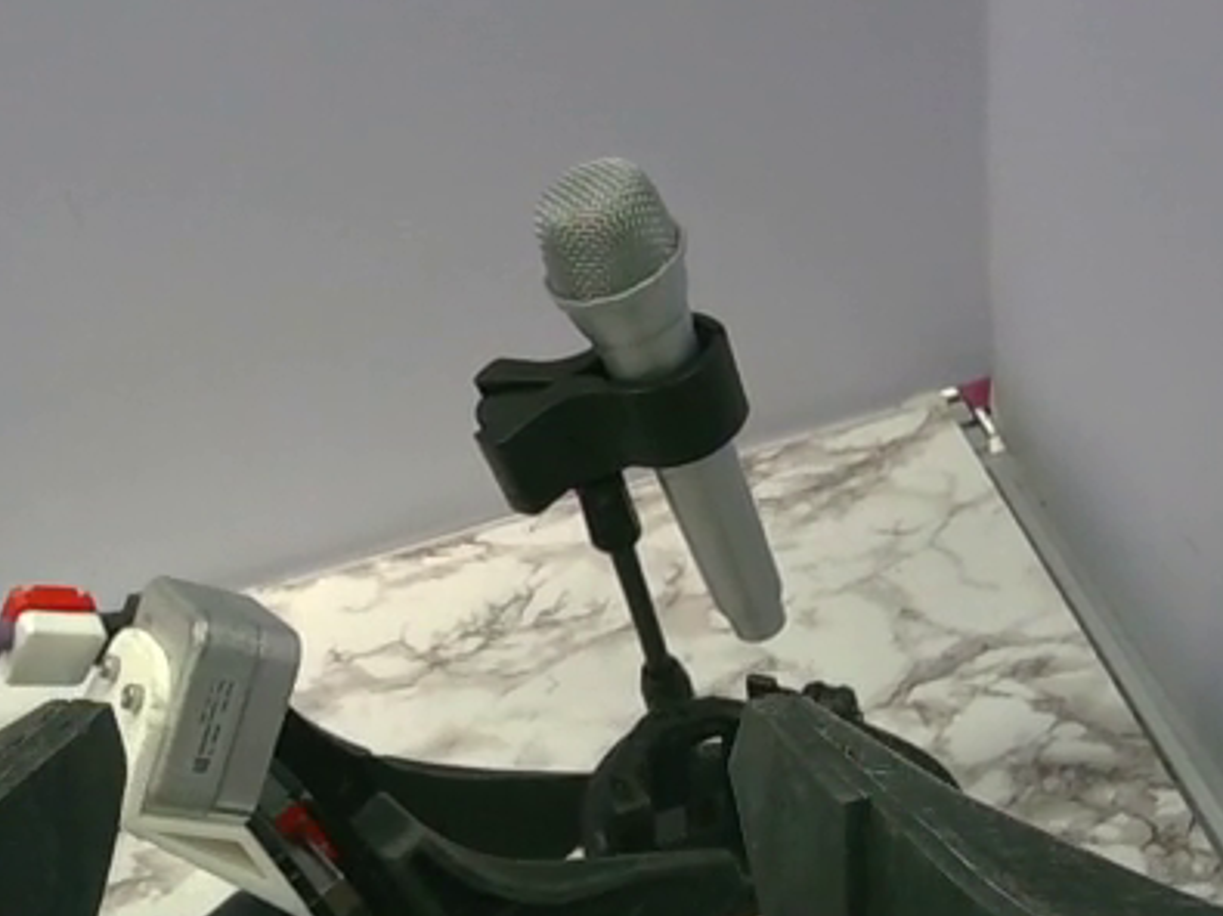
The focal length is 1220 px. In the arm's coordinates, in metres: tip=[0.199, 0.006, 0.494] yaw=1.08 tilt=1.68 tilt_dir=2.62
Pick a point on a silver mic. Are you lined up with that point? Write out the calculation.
Silver mic: at (614, 246)
Going straight down, the gripper lands: below the image
Gap right in the image ~ 0.028 m
Gap up in the image ~ 0.261 m
Image right, in the arm's axes = (cos(yaw), sin(yaw)) = (cos(1.08), sin(1.08)) = (0.471, 0.882)
Image up, in the arm's axes = (-sin(yaw), cos(yaw)) = (-0.882, 0.471)
Move = gap right * image right + gap up * image up = 0.028 * (0.471, 0.882) + 0.261 * (-0.882, 0.471) = (-0.217, 0.148) m
New position = tip + move = (0.199, 0.006) + (-0.217, 0.148) = (-0.018, 0.154) m
Distance to move = sqrt((-0.217)**2 + 0.148**2) = 0.263 m
Lined up (within 0.02 m)? 0.263 >= 0.02, so no
